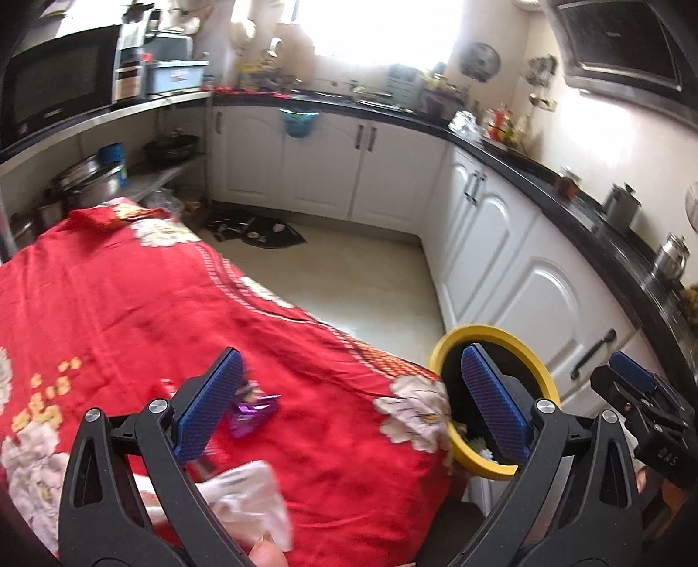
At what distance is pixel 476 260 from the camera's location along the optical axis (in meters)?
0.85

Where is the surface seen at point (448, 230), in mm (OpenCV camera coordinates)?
(444, -208, 1126)

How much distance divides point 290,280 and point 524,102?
186.5 cm

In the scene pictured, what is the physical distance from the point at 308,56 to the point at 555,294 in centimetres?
187.1

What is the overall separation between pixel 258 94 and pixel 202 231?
0.81 meters

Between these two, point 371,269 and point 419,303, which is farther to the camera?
point 371,269

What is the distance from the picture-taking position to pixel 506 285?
0.65 metres

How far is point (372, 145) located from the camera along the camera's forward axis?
1.22m

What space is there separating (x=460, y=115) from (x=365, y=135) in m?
0.56

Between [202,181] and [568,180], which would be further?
[202,181]

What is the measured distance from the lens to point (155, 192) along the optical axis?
89.7cm

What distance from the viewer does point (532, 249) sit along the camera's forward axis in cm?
55.4

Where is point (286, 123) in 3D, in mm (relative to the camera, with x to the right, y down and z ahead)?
(-290, -720, 1090)

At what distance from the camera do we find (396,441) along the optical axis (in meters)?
0.22

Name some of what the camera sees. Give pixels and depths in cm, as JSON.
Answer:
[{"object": "red floral tablecloth", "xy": [131, 314], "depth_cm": 24.0}, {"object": "purple foil wrapper", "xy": [253, 412], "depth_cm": 19.8}]

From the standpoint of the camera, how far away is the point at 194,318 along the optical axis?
269 mm

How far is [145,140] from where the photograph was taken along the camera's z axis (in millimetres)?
1027

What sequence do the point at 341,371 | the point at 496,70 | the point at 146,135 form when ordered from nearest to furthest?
the point at 341,371
the point at 146,135
the point at 496,70
